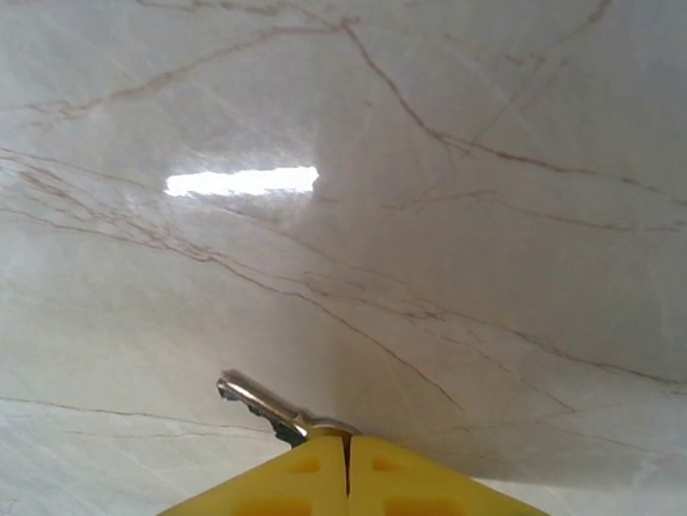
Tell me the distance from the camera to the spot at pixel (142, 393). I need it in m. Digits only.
0.098
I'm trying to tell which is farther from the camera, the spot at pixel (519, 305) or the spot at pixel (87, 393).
spot at pixel (87, 393)
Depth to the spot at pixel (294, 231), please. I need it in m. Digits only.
0.069
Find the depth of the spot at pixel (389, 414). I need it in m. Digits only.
0.086
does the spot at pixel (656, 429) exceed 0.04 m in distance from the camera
Yes
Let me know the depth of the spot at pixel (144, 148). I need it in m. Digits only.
0.067
